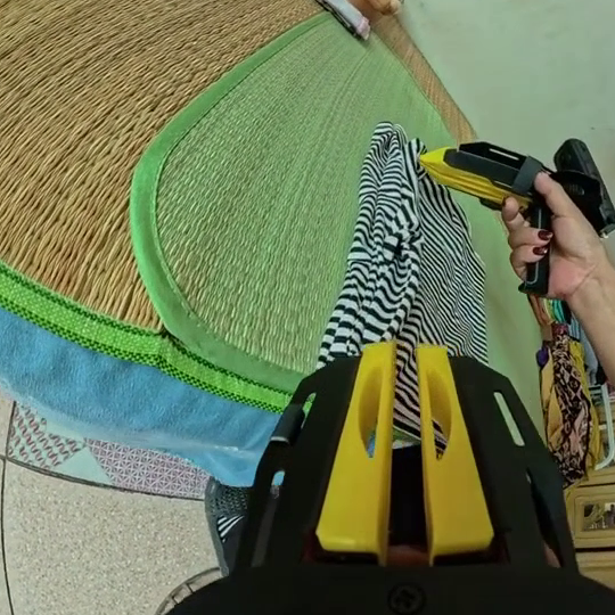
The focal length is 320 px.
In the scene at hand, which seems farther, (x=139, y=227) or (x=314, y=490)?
(x=139, y=227)

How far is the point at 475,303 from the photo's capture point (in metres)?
0.518

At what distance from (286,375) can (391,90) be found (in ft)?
2.036

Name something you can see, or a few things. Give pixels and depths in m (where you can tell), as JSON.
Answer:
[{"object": "woven straw mat", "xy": [60, 99]}, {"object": "black-and-white striped short-sleeve shirt", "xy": [402, 257], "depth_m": 0.338}]

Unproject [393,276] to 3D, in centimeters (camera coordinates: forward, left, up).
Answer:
(32.1, -8.7, 3.3)

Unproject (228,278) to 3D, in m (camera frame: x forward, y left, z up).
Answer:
(0.215, 0.053, 0.020)

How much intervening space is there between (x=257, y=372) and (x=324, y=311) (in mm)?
85

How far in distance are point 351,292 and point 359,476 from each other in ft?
0.696

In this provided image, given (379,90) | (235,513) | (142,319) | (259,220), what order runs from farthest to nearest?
(235,513)
(379,90)
(259,220)
(142,319)

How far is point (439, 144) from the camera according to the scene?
0.676 meters

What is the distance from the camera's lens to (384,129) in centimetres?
43.5

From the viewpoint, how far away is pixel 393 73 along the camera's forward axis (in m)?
0.614

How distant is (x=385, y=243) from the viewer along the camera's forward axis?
12.92 inches

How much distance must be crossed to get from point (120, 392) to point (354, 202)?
294 mm

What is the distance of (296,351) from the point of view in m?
0.234

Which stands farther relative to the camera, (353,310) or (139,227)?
(353,310)

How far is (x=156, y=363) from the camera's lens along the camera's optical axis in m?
0.168

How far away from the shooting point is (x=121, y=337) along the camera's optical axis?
0.161 meters
